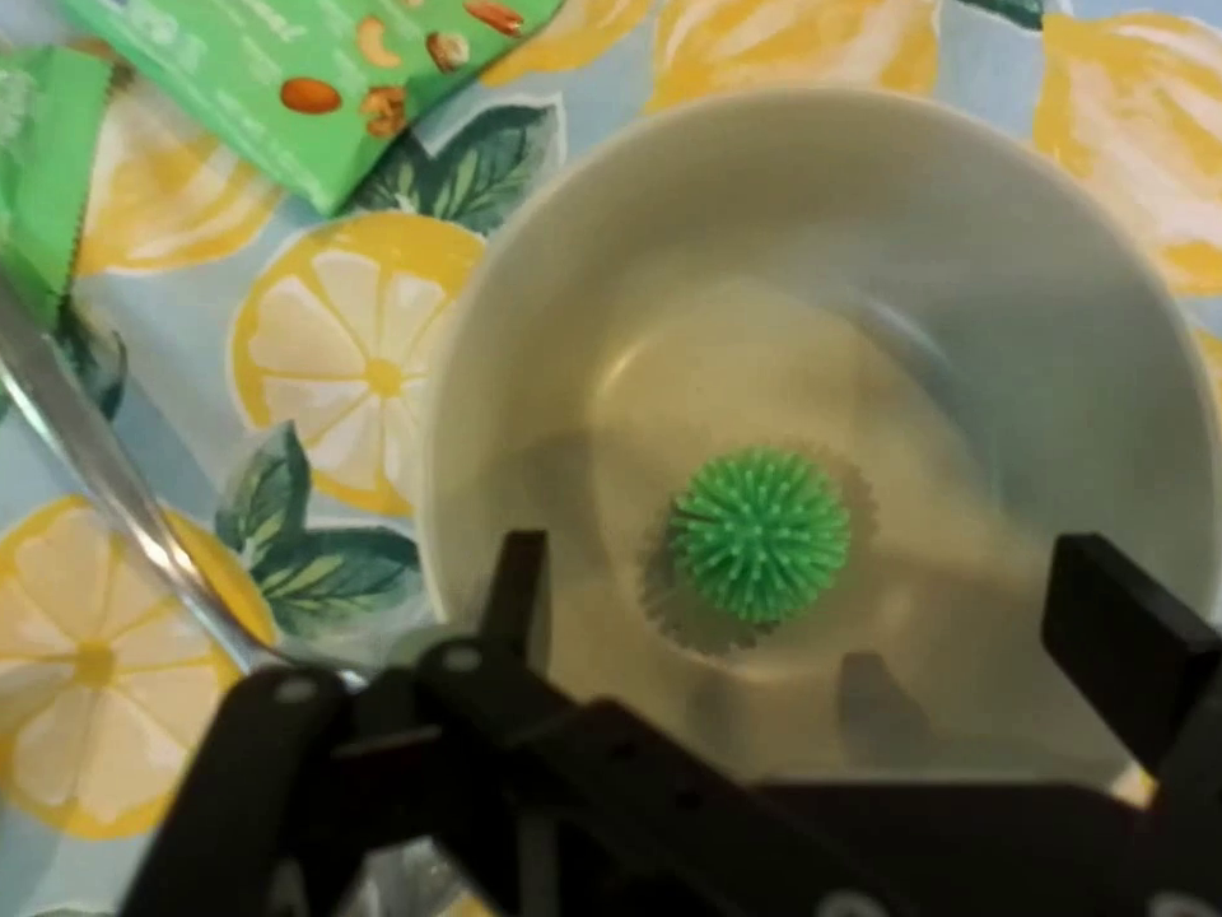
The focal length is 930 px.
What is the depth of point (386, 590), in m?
0.226
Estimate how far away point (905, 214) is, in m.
0.198
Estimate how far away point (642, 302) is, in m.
0.218
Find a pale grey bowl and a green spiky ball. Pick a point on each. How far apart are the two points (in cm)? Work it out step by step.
Pale grey bowl: pixel (829, 139), depth ≈ 18.4 cm
Green spiky ball: pixel (761, 535), depth ≈ 19.8 cm
Offset in the image plane ≈ 8.0 cm
Depth offset = 19.8 - 18.4 = 1.4 cm
Distance = sqrt(offset in the image plane^2 + depth offset^2) = sqrt(8.0^2 + 1.4^2) = 8.1 cm
